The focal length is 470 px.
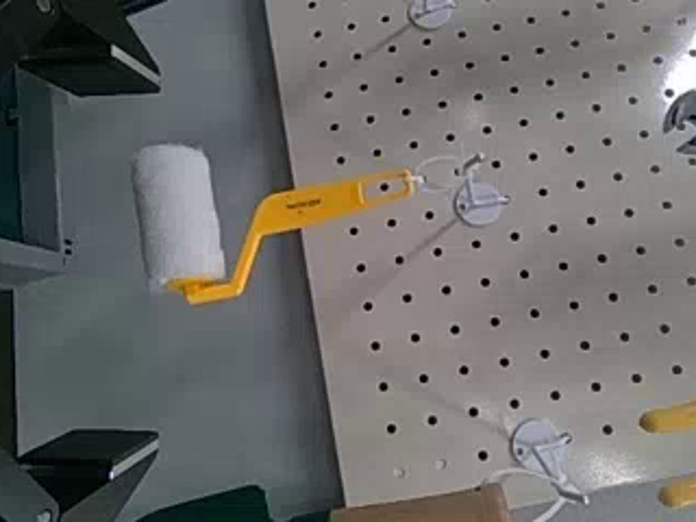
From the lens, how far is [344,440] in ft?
1.075

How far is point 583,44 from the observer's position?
38.2cm

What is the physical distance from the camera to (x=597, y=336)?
318 millimetres

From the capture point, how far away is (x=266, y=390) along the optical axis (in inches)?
14.70

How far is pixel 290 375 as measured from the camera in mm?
373

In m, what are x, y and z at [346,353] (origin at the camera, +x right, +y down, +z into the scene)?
(0.000, 0.067, 0.340)

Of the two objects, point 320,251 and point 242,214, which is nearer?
point 320,251

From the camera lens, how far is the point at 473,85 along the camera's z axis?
38.8cm

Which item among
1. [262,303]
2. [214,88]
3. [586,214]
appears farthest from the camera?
[214,88]

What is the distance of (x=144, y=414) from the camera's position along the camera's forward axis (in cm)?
38.4

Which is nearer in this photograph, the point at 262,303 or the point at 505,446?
the point at 505,446

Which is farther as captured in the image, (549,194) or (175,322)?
(175,322)

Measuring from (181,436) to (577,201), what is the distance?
0.357 m

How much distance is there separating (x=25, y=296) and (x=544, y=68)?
1.579 ft

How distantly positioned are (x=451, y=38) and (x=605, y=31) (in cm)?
13.1

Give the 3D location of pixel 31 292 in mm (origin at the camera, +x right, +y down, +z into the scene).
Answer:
(-269, 27, 422)

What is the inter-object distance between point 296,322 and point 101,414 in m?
0.173

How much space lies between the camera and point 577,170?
1.163 feet

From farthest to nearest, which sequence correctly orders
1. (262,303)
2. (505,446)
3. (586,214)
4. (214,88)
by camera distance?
(214,88), (262,303), (586,214), (505,446)

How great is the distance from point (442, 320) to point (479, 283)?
39mm

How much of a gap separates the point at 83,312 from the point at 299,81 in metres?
0.267

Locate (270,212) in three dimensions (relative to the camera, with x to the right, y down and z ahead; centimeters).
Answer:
(-4.4, -2.8, 27.9)

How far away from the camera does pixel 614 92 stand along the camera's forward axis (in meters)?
0.367
